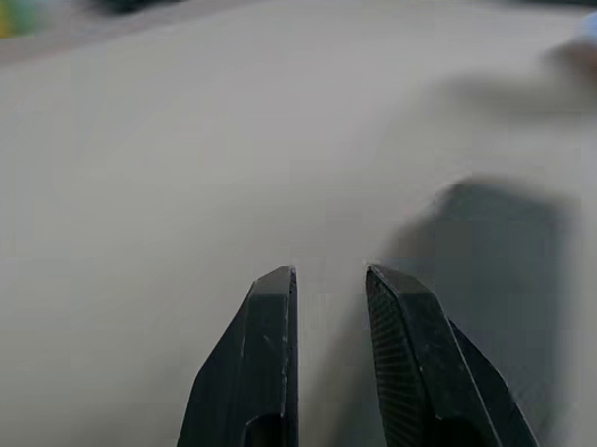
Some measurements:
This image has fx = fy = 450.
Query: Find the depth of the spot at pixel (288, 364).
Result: That's 6.5 cm.
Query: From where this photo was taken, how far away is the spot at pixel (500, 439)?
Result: Looks like 5.6 cm.
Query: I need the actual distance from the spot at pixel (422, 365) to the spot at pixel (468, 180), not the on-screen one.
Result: It's about 21.1 cm.
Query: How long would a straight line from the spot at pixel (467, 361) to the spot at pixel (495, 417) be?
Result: approx 0.9 cm
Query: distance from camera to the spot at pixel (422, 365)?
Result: Approximately 6.4 cm.
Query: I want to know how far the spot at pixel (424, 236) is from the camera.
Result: The spot at pixel (424, 236) sits about 21.7 cm away.
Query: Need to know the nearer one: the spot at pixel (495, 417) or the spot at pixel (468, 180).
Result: The spot at pixel (495, 417) sits closer.
